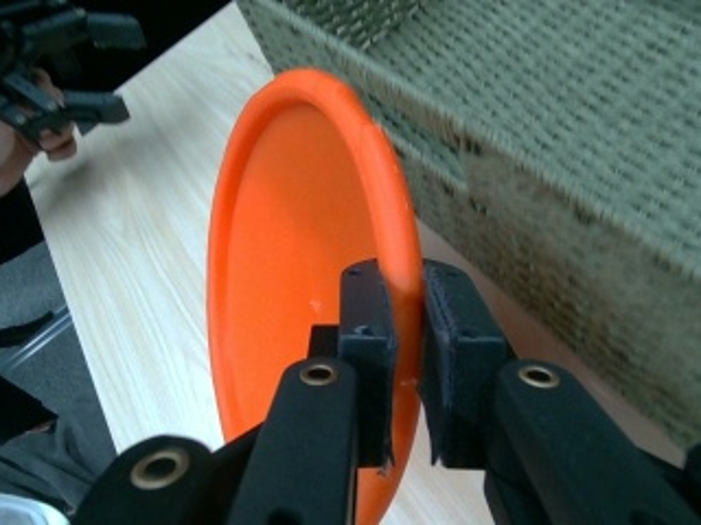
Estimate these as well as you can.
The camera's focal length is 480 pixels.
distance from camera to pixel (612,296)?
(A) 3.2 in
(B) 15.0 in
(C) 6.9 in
C

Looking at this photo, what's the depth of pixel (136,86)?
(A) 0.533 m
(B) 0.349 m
A

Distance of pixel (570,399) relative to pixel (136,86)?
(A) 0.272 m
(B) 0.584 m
B

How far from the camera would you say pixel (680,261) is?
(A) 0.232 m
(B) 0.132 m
B

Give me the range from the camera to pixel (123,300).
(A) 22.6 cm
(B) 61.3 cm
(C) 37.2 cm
C

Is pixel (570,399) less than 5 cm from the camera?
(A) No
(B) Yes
A

